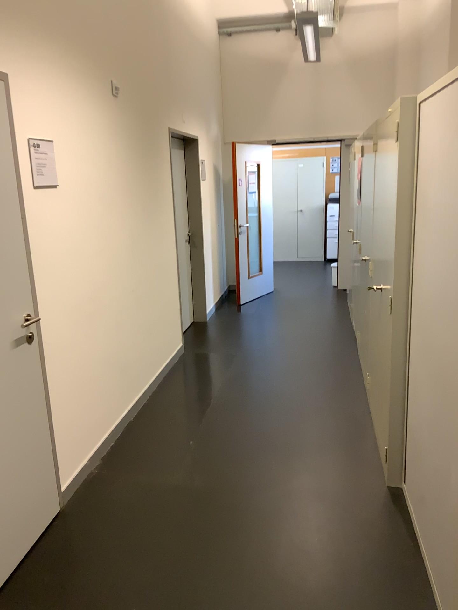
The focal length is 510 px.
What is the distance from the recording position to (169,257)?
14.5 ft

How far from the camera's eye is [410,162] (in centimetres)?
213

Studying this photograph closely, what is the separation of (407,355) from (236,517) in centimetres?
111

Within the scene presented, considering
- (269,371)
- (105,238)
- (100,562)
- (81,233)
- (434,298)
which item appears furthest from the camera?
(269,371)

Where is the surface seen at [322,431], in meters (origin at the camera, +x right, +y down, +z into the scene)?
(0.59, 0.84, 3.20)

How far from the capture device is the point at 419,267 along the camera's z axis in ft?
7.07

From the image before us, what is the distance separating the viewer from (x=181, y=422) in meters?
3.42

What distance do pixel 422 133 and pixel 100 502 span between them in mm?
2270

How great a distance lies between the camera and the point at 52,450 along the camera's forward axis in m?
2.43

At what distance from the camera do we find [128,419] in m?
3.47

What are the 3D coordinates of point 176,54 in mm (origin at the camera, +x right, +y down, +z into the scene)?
(-471, -2228, 4637)

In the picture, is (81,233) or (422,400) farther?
(81,233)

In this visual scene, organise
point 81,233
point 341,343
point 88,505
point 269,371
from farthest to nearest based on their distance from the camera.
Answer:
1. point 341,343
2. point 269,371
3. point 81,233
4. point 88,505

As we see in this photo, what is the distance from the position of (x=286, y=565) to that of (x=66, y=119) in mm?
2344

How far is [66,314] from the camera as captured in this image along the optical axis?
2.58 meters

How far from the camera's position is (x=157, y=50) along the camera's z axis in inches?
161

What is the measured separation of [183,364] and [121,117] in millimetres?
2123

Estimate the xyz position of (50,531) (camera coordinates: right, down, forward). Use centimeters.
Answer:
(-84, 110, 239)

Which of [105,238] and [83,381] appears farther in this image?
[105,238]

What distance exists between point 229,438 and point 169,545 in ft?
3.25

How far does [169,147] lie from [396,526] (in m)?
3.41

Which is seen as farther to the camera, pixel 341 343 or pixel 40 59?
pixel 341 343

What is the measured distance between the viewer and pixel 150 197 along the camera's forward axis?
3957 millimetres
